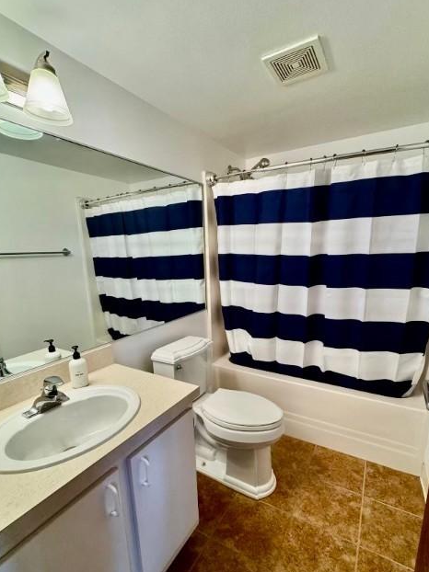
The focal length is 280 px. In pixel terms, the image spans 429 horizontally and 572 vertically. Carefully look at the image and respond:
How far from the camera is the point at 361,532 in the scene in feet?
3.94

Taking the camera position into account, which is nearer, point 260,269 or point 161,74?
point 161,74

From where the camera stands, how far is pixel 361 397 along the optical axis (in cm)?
169

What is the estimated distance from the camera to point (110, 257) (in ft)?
4.88

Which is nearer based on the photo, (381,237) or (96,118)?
(96,118)

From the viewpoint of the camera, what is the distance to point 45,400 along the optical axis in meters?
0.95

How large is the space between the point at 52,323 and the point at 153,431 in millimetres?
659

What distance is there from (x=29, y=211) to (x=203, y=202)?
4.15ft

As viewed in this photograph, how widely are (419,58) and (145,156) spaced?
4.44 ft

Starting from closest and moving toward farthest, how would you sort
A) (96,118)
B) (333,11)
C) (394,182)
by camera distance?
(333,11), (96,118), (394,182)

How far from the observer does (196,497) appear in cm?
111

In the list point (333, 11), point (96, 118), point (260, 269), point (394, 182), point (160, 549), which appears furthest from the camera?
point (260, 269)

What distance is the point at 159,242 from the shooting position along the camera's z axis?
1858mm

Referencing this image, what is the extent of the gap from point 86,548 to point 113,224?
1339 millimetres

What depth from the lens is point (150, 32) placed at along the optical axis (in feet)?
3.85

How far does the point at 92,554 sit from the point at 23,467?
1.02 ft

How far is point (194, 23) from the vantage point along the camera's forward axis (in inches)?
45.0

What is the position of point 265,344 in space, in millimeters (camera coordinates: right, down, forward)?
(385, 453, 2050)

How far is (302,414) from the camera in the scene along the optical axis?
1.88 meters

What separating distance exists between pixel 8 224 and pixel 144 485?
41.3 inches

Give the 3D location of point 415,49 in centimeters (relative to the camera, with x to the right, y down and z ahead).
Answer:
(85, -98, 127)

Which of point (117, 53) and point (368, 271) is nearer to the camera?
point (117, 53)

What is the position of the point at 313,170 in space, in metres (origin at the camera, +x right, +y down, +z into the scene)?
(0.62, -0.71, 1.82)
